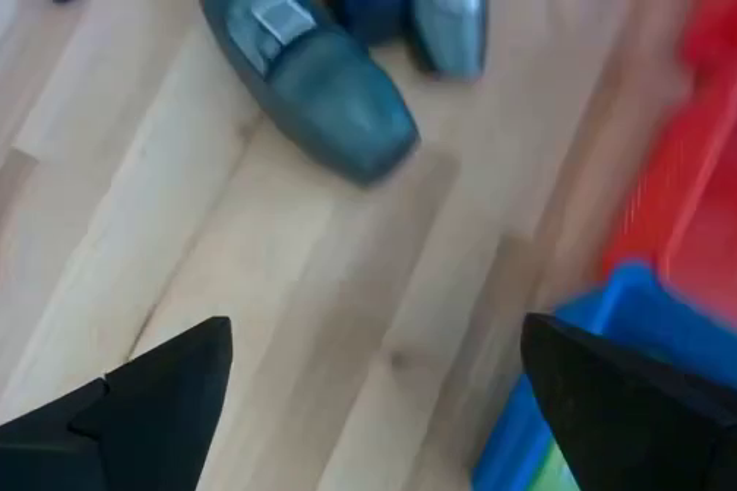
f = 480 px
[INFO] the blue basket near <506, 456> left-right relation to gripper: right
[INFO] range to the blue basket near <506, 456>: 170 millimetres
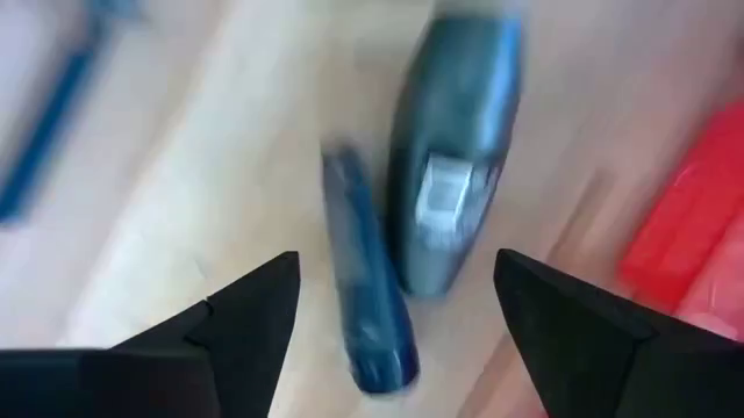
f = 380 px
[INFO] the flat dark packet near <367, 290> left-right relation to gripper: left
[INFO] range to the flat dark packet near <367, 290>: 136 millimetres
